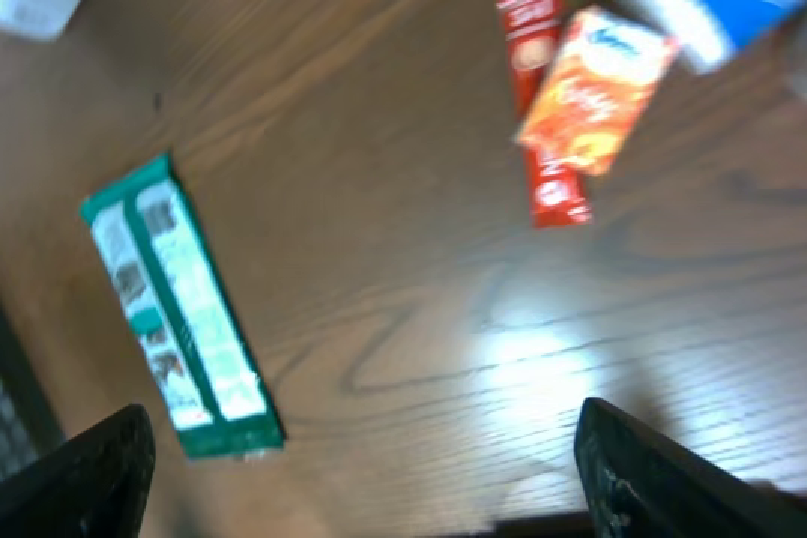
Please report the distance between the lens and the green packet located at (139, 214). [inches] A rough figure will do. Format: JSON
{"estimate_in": 19}
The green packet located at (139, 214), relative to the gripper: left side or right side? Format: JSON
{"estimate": "left"}
